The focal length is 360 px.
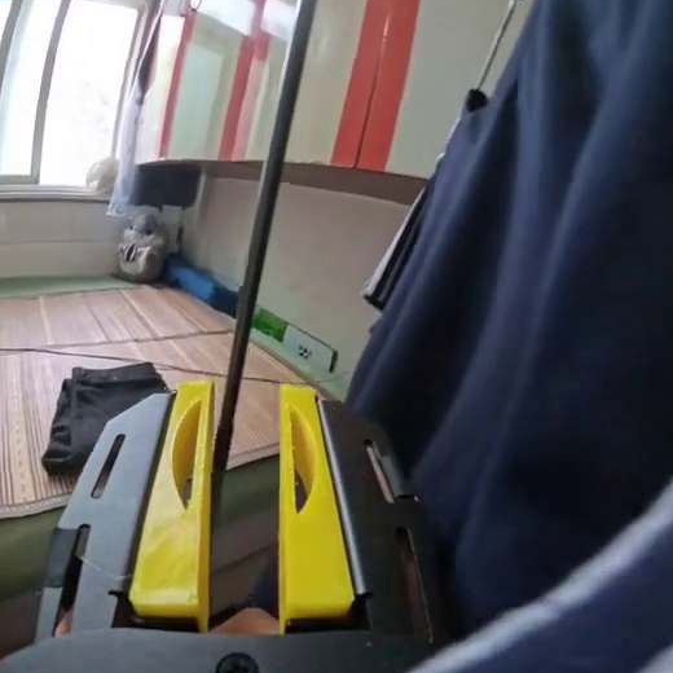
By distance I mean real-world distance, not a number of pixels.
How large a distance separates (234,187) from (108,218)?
83.5 centimetres

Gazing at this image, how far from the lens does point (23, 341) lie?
1018 millimetres

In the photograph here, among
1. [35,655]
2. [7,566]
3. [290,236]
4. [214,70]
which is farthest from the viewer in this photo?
[290,236]

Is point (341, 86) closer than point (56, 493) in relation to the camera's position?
No

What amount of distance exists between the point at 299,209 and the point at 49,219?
1.49 meters

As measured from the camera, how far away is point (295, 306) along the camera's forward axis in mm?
1742

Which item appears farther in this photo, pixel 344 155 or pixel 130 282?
pixel 130 282

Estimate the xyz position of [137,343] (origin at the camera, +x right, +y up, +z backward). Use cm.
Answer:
(-75.7, -1.0, -125.7)

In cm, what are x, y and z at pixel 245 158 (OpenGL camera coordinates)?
(-26.9, 58.6, -109.7)

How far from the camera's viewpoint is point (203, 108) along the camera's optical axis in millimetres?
1164

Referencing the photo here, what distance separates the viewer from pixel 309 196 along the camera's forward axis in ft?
5.38

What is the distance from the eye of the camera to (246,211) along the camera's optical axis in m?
1.92

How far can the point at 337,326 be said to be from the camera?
159.6cm

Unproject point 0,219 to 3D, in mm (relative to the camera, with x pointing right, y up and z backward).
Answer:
(-1836, 774, -1441)

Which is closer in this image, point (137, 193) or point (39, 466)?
point (39, 466)

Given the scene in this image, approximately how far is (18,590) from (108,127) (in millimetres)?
2726

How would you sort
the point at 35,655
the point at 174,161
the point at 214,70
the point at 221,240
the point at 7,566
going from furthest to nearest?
the point at 221,240 > the point at 174,161 > the point at 214,70 > the point at 7,566 > the point at 35,655

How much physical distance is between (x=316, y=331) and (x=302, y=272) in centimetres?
28.9

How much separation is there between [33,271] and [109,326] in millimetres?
982

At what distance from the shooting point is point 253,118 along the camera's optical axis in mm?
1050

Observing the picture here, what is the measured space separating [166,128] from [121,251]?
0.93m

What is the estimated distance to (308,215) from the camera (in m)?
1.65

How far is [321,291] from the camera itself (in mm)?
1639
